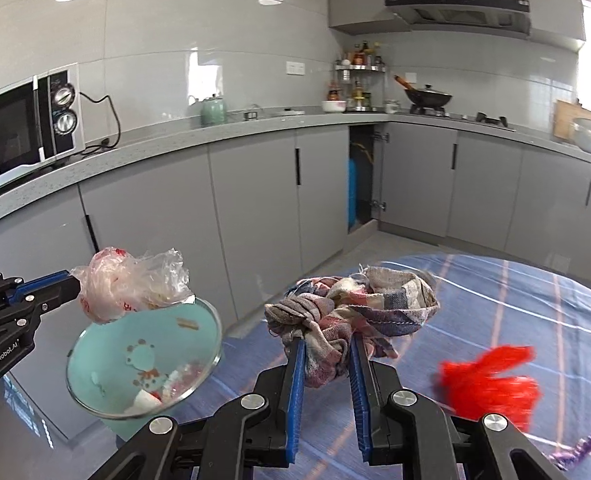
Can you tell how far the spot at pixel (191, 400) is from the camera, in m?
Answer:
0.220m.
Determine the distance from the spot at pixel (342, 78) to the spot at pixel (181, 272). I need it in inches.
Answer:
90.0in.
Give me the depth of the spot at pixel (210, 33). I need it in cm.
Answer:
125.8cm.
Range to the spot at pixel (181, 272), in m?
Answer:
0.188m.
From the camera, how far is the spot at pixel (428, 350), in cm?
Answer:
26.6cm.
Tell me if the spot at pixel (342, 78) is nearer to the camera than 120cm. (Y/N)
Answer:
N.
